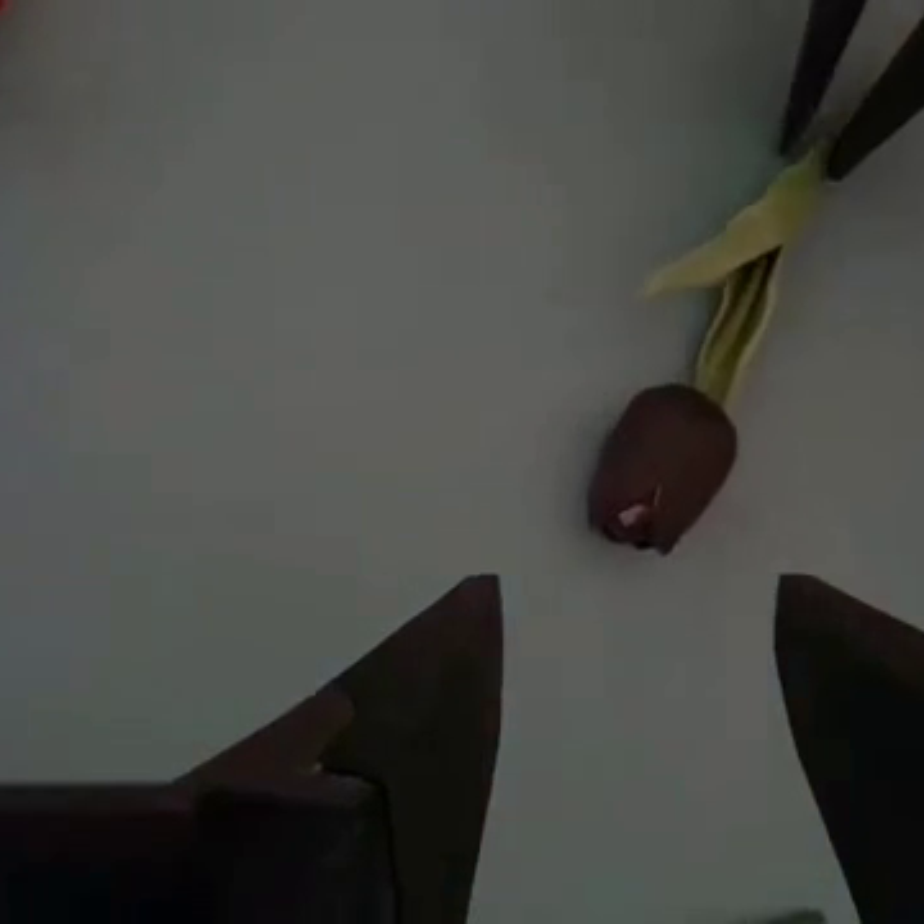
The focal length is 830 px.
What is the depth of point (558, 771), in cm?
23.4
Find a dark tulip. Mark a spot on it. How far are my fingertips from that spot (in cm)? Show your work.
Where the fingertips would meet: at (644, 615), depth: about 11.0 cm
Dark tulip: at (673, 440), depth: about 22.8 cm
Forward = object depth - fingertip depth = 22.8 - 11.0 = 11.8 cm
Right of the fingertips: about 1.9 cm
Down from the fingertips: about -2.7 cm
Total distance = sqrt(forward^2 + right^2 + down^2) = sqrt(11.8^2 + 1.9^2 + (-2.7)^2) = 12.3 cm
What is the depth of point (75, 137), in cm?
21.7
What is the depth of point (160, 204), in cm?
22.2
